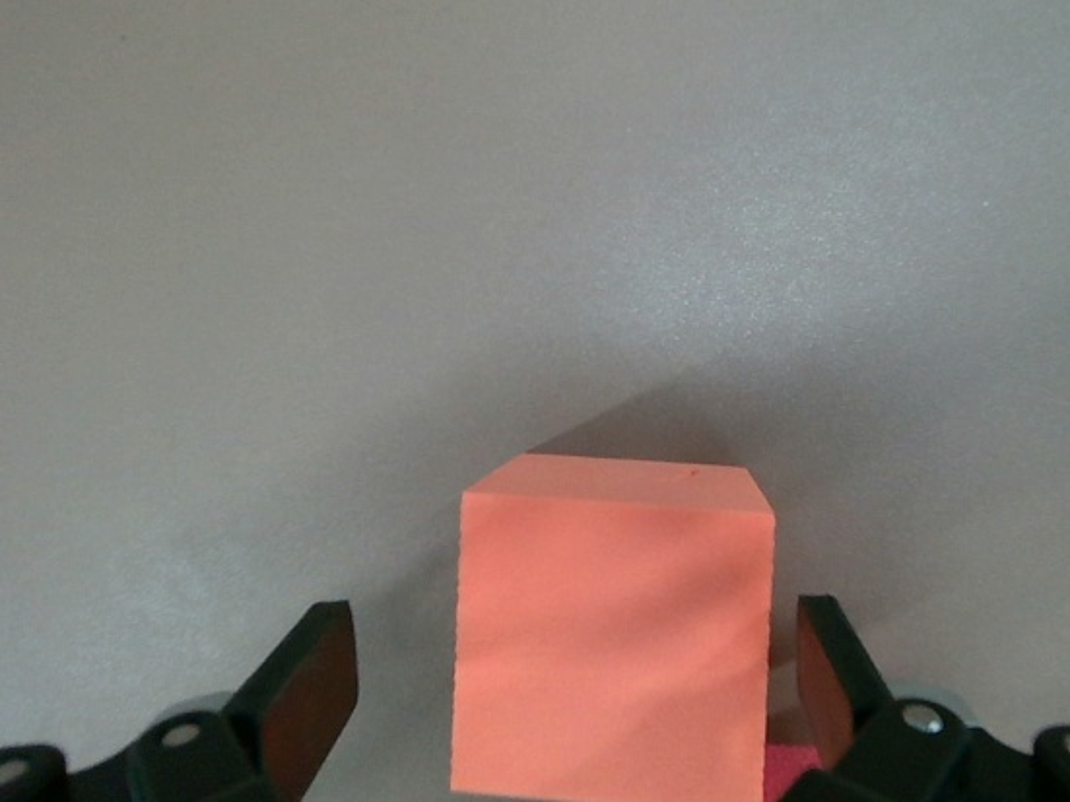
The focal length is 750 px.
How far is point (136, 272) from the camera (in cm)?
21.8
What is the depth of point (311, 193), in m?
0.214
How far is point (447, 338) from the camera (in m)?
0.210
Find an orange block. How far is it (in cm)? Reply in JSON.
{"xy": [610, 680], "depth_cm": 14.5}
